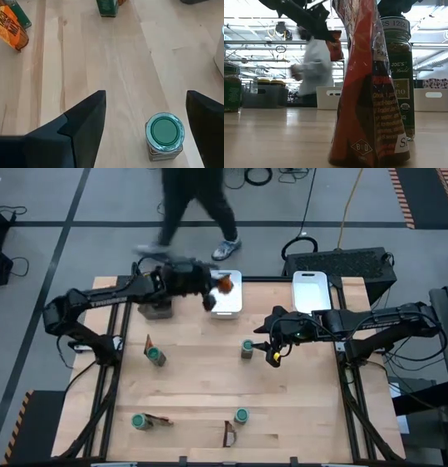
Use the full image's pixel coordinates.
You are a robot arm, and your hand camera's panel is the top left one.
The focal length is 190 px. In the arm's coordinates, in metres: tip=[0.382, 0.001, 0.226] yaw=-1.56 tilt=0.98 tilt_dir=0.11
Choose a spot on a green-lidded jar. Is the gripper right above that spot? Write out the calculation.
Green-lidded jar: at (164, 133)
Going straight down, the gripper lands at: (154, 144)
Error right in the image ~ 0.012 m
Error up in the image ~ 0.012 m
Image right, in the arm's axes = (cos(yaw), sin(yaw)) = (cos(-1.56), sin(-1.56)) = (0.011, -1.000)
Image up, in the arm's axes = (-sin(yaw), cos(yaw)) = (1.000, 0.011)
Move = error right * image right + error up * image up = 0.012 * (0.011, -1.000) + 0.012 * (1.000, 0.011) = (0.012, -0.012) m
Target = tip + move = (0.382, 0.001) + (0.012, -0.012) = (0.394, -0.011) m
Distance to move = sqrt(0.012**2 + (-0.012)**2) = 0.017 m
Lined up (within 0.02 m)? 0.017 < 0.02, so yes
